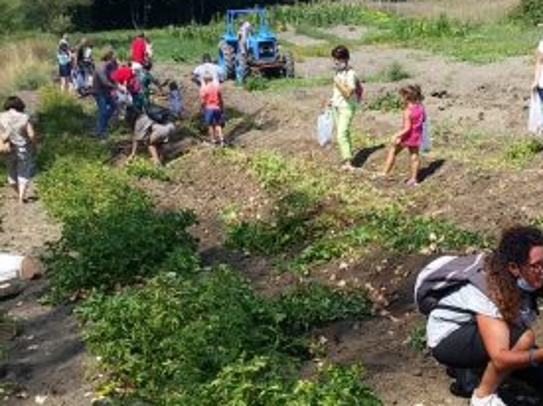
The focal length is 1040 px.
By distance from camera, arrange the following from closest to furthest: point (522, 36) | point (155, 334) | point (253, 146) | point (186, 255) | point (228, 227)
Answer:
point (155, 334) → point (186, 255) → point (228, 227) → point (253, 146) → point (522, 36)

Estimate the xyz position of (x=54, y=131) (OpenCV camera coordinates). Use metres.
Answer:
(-3.77, -1.26, 19.04)

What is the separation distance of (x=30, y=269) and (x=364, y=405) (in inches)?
247

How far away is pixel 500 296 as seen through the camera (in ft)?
16.4

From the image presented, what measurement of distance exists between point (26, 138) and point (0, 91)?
579 inches

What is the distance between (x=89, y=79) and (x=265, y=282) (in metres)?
16.8

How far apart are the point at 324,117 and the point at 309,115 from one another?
341cm

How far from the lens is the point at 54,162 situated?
1570 centimetres

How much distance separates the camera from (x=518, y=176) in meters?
10.4

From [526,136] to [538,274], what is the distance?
8.26 metres

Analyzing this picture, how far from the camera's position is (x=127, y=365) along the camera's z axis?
266 inches

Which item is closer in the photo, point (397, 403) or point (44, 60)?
point (397, 403)

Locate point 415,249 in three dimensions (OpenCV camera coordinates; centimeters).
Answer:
(116, 37, 833)

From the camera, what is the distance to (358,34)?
4569 centimetres

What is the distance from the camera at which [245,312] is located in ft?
22.4

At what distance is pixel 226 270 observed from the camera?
765 cm

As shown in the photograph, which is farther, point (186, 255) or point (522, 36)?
point (522, 36)

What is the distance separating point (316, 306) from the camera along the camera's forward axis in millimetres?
7232

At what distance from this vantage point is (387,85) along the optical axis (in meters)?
21.2

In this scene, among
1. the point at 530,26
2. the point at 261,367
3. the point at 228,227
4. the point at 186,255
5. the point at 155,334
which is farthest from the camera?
the point at 530,26

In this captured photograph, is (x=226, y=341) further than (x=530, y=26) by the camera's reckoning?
No

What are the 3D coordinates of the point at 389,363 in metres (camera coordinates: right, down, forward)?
(0.72, 0.99, 6.34)

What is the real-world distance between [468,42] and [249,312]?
2733 centimetres
